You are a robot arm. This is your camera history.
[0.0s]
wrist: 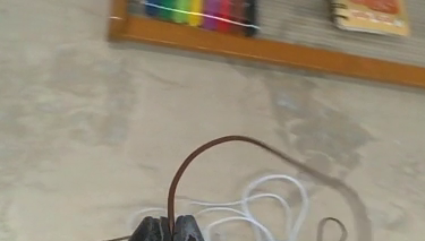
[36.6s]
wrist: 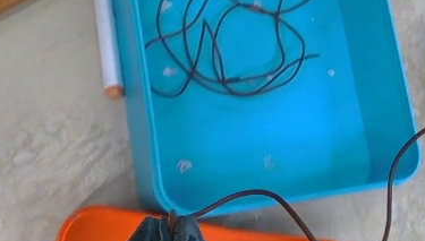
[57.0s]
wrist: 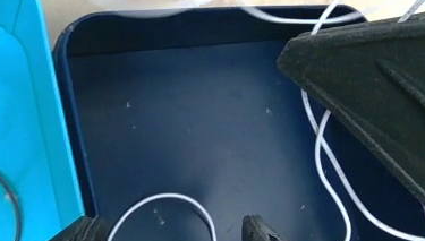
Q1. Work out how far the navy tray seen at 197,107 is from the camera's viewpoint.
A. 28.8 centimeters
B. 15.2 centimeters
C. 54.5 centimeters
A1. A.

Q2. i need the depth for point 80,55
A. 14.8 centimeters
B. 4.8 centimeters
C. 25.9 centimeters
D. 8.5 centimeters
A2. C.

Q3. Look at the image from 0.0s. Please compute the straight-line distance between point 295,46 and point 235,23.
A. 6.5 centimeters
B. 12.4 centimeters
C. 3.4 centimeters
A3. A.

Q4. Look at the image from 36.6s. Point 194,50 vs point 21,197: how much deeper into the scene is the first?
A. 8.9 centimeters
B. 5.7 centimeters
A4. B.

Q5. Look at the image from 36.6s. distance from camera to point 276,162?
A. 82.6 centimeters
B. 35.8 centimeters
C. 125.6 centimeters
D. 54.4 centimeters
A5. B.

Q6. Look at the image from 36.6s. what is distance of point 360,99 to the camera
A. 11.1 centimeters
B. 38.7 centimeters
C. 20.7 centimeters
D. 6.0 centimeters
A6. B.

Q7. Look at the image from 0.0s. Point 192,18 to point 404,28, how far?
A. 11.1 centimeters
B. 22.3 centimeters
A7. B.

